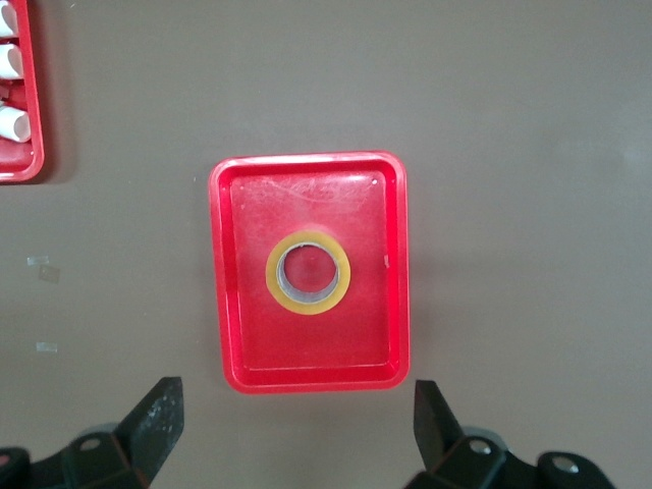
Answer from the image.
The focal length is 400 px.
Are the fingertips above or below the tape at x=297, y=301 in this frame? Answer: Below
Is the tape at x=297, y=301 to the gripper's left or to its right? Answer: Left
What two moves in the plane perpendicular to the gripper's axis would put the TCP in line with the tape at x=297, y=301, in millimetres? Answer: 26 millimeters left, then 55 millimeters down
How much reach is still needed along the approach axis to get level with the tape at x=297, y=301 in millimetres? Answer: About 357 millimeters
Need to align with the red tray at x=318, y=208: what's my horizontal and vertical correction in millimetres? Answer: 0 millimeters right, then 67 millimeters up
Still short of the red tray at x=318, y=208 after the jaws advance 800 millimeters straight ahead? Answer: No
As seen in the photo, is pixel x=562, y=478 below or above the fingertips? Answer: Below
